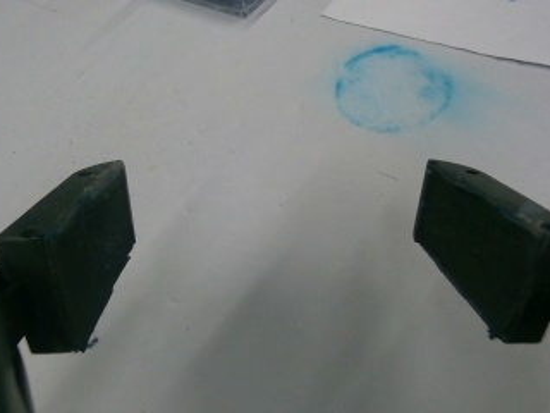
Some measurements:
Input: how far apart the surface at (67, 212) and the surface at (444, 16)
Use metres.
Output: around 0.177 m
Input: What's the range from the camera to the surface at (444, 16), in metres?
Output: around 0.171 m
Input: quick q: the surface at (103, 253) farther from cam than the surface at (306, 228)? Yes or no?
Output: no
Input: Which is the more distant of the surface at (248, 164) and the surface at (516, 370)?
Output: the surface at (248, 164)
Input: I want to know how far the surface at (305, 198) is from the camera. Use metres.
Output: around 0.139 m
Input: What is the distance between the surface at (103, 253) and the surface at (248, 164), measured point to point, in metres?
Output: around 0.080 m
